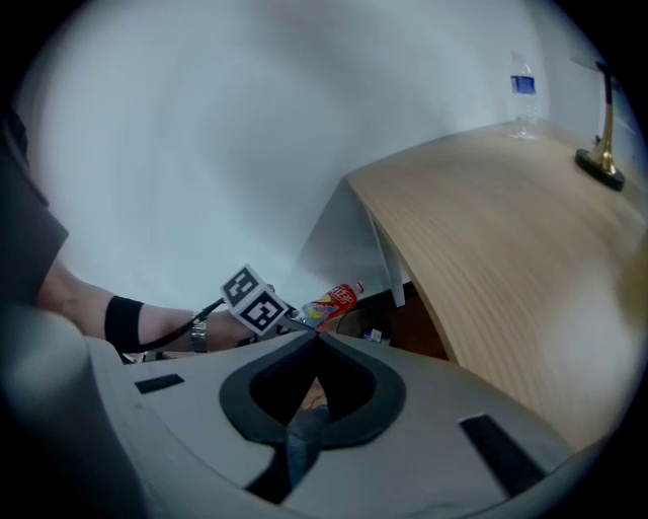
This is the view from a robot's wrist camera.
How much is the distance from the spot at x=234, y=231 to the spot at x=425, y=221?
1. 0.523 m
2. 0.178 m
3. 0.305 m
1
Estimate the distance between the camera and the spot at x=247, y=284.
1. 0.059 m
2. 0.116 m
3. 0.455 m
4. 0.230 m
4
Of the spot at x=263, y=356 and the spot at x=400, y=270, is the latter farther from the camera?
1. Yes
2. No
1
Next, the distance between the spot at x=247, y=284 and the spot at x=263, y=356.
1. 0.126 m
2. 0.060 m
3. 0.182 m
4. 0.087 m
3
Please determine how far apart the spot at x=308, y=321 and the spot at x=222, y=339 are.
1. 0.128 m
2. 0.189 m
3. 0.414 m
4. 0.280 m
2
Tell me: the spot at x=222, y=339 or the spot at x=308, y=321, which is nearer the camera?
1. the spot at x=222, y=339
2. the spot at x=308, y=321
1
